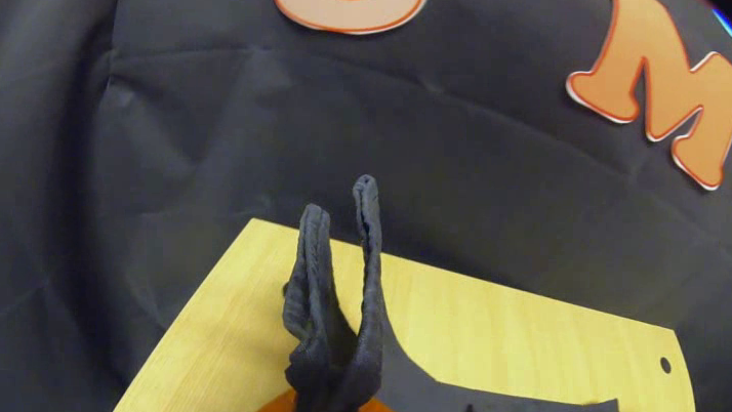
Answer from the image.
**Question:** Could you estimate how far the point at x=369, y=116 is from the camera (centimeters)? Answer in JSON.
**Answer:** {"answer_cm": 45.5}

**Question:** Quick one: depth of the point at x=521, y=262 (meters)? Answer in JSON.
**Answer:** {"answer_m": 0.546}

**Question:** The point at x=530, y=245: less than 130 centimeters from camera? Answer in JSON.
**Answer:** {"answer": true}

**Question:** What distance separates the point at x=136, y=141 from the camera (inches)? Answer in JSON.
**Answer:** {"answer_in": 17.3}

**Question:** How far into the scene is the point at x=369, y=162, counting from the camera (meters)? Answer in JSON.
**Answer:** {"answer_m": 0.496}

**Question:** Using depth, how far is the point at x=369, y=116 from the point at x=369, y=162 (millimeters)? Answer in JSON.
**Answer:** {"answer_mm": 82}

